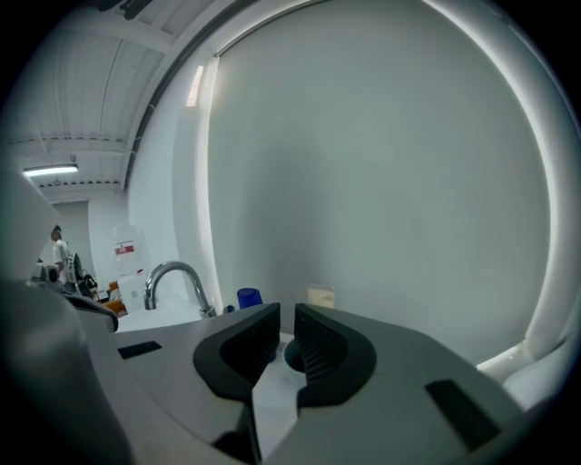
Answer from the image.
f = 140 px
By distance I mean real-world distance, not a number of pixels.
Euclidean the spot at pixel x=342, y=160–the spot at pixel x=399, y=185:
15.3 cm
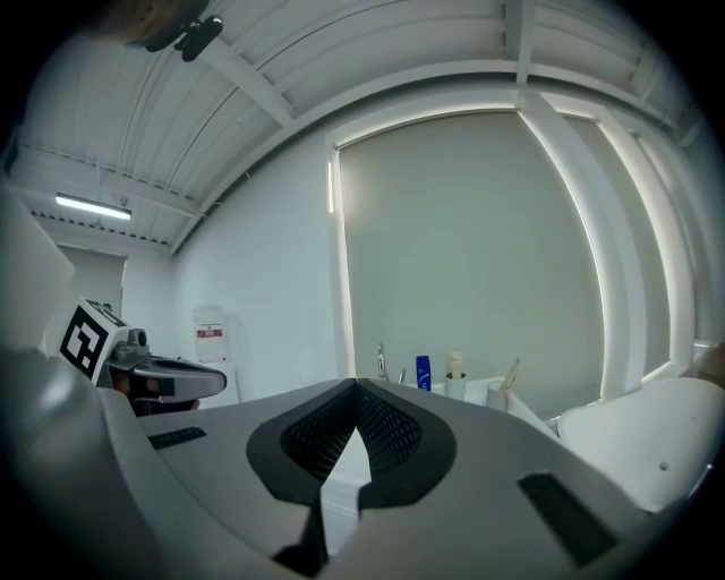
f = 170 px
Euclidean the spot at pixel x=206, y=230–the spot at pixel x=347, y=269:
210.1 cm
